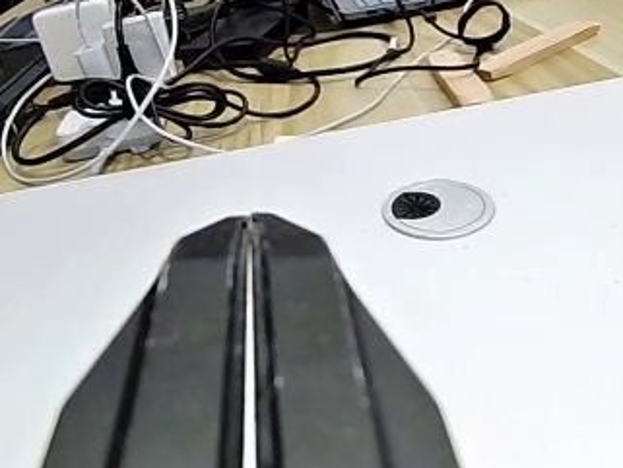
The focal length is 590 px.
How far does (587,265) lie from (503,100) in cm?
19.1

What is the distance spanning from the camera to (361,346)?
0.227ft

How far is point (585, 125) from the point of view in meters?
0.389

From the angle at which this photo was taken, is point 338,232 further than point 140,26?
No

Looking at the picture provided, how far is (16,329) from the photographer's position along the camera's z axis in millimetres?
299

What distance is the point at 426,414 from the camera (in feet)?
0.212

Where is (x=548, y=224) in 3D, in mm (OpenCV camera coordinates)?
(117, -6, 310)

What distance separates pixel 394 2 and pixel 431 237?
478 millimetres

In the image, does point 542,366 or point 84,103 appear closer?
point 542,366

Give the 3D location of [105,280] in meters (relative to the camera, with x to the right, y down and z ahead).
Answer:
(-0.116, 0.026, 0.323)

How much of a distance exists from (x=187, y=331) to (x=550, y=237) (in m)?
0.266

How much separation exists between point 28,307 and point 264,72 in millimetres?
368

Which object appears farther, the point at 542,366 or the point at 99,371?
the point at 542,366

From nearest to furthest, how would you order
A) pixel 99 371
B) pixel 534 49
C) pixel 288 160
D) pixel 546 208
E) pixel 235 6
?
pixel 99 371, pixel 546 208, pixel 288 160, pixel 534 49, pixel 235 6

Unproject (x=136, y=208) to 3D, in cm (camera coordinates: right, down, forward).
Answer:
(-11.8, -1.7, 38.5)

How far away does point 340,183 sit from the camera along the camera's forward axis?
373 millimetres

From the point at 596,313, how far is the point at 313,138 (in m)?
0.233

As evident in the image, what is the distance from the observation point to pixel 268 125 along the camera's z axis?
1.630ft

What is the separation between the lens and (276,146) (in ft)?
1.421

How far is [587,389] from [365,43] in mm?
488

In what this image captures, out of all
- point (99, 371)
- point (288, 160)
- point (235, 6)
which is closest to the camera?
point (99, 371)

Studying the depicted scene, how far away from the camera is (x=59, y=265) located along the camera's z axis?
0.342 m

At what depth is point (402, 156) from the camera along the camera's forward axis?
39.0 cm
